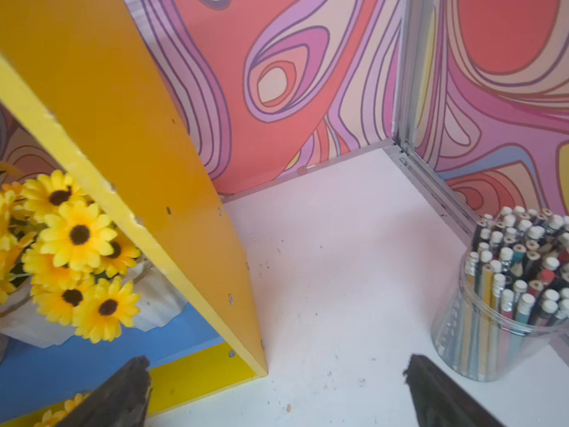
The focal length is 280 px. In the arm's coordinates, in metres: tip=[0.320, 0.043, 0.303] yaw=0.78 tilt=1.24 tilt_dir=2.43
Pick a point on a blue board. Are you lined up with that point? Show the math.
Blue board: at (37, 377)
Going straight down, the gripper lands: below the picture
Offset right in the picture: about -0.291 m
Offset up in the picture: about 0.051 m
Picture right, in the arm's axes = (cos(yaw), sin(yaw)) = (cos(0.78), sin(0.78)) = (0.711, 0.703)
Picture up, in the arm's axes = (-sin(yaw), cos(yaw)) = (-0.703, 0.711)
Move = offset right * picture right + offset up * picture up = -0.291 * (0.711, 0.703) + 0.051 * (-0.703, 0.711) = (-0.243, -0.168) m
Goal = tip + move = (0.320, 0.043) + (-0.243, -0.168) = (0.077, -0.125) m
Distance to move = sqrt((-0.243)^2 + (-0.168)^2) = 0.295 m
Lined up (within 0.02 m)? 0.295 >= 0.02, so no
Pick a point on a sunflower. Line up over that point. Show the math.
Sunflower: at (108, 311)
Going straight down, the gripper lands: below the picture
Offset right in the picture: about -0.133 m
Offset up in the picture: about 0.055 m
Picture right, in the arm's axes = (cos(yaw), sin(yaw)) = (cos(0.78), sin(0.78)) = (0.711, 0.703)
Picture up, in the arm's axes = (-sin(yaw), cos(yaw)) = (-0.703, 0.711)
Move = offset right * picture right + offset up * picture up = -0.133 * (0.711, 0.703) + 0.055 * (-0.703, 0.711) = (-0.133, -0.054) m
Goal = tip + move = (0.320, 0.043) + (-0.133, -0.054) = (0.187, -0.011) m
Distance to move = sqrt((-0.133)^2 + (-0.054)^2) = 0.144 m
Lined up already (within 0.02 m)? 0.144 >= 0.02, so no
